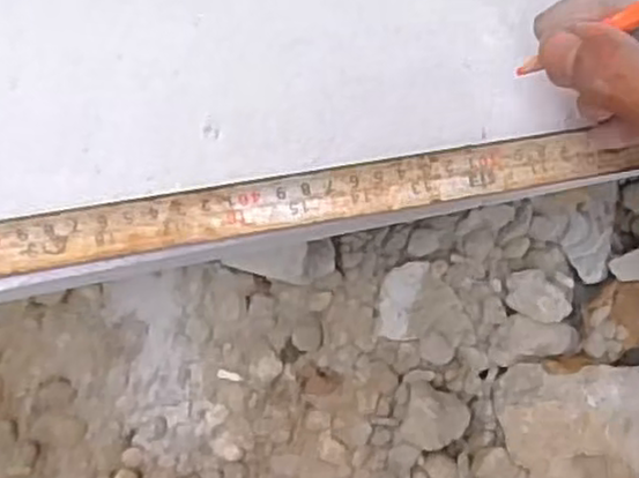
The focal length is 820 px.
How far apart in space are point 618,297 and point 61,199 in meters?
0.305

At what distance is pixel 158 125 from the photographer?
0.351 metres

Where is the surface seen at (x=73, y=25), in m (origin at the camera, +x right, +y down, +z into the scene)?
(-0.096, -0.087, 0.354)

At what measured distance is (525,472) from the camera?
49.2cm

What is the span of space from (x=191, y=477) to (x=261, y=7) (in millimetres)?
283

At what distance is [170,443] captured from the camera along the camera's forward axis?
50.1 cm

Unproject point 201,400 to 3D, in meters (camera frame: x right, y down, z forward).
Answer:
(-0.063, 0.092, 0.499)

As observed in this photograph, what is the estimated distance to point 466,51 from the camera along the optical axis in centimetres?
34.3

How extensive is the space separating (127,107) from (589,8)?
0.189m

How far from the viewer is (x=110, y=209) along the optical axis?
13.78 inches

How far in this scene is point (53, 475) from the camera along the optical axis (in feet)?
1.694

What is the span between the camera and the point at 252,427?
498mm

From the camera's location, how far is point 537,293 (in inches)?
18.37

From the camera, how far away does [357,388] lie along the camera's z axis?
493 millimetres

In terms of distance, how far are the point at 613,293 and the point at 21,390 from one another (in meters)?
0.346

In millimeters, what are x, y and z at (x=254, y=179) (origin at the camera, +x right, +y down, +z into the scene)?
(-24, -25, 344)
